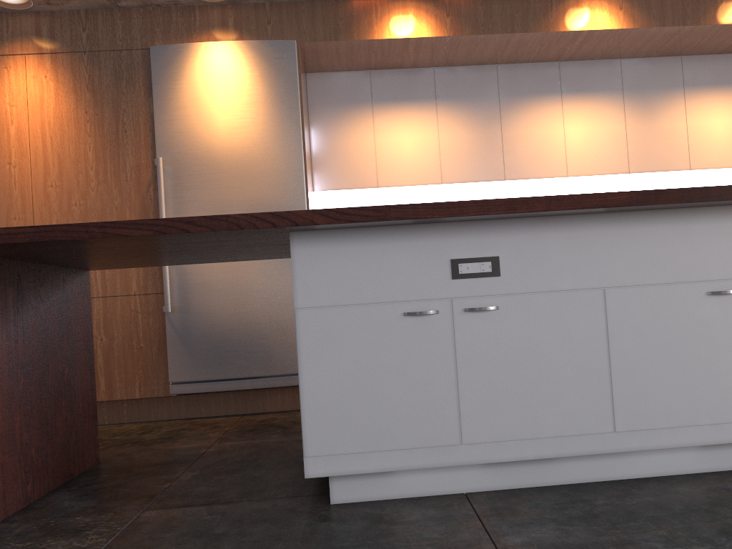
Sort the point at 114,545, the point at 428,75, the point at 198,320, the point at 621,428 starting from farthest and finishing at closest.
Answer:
the point at 428,75, the point at 198,320, the point at 621,428, the point at 114,545

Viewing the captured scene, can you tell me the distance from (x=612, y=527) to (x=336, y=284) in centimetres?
109

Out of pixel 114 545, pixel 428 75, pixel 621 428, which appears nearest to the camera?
pixel 114 545

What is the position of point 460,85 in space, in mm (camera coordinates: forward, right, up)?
(4826, 515, 1547)

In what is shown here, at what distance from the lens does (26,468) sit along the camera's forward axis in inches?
92.8

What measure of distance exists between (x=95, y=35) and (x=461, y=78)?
256 cm

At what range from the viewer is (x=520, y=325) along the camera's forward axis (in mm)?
2104

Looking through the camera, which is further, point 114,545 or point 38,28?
point 38,28

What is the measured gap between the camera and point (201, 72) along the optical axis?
411 cm

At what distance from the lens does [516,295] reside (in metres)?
2.11

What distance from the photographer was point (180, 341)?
4.06 meters

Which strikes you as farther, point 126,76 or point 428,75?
point 428,75

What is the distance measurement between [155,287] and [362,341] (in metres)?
2.51

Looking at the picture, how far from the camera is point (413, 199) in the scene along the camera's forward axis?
197 inches

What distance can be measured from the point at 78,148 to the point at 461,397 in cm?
329

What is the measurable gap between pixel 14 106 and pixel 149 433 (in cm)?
230

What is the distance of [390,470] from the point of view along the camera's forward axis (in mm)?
2068

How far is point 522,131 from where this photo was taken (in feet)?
15.9

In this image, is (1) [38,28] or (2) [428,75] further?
(2) [428,75]

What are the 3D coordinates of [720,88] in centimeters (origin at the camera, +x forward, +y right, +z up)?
(494, 256, 156)

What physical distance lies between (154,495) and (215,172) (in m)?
2.31

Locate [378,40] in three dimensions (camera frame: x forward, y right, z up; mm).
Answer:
(4269, -99, 1672)

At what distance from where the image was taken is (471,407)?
6.85 ft
